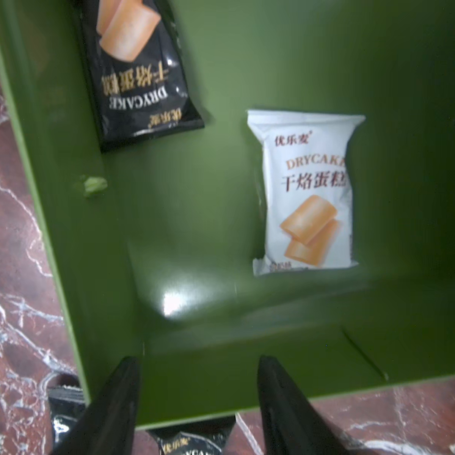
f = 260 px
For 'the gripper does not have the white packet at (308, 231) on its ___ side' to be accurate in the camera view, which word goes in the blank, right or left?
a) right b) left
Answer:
b
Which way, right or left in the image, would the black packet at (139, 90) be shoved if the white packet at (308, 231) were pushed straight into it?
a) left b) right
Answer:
a
